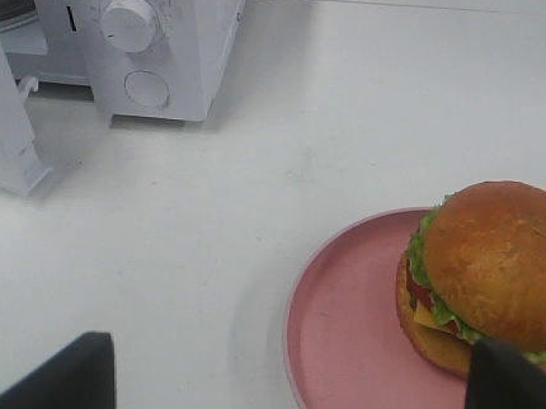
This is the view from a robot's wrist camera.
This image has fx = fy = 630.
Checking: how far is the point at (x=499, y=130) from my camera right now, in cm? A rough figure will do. 55
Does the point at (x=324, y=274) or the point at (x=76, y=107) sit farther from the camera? point at (x=76, y=107)
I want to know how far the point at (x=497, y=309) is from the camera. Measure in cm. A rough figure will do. 33
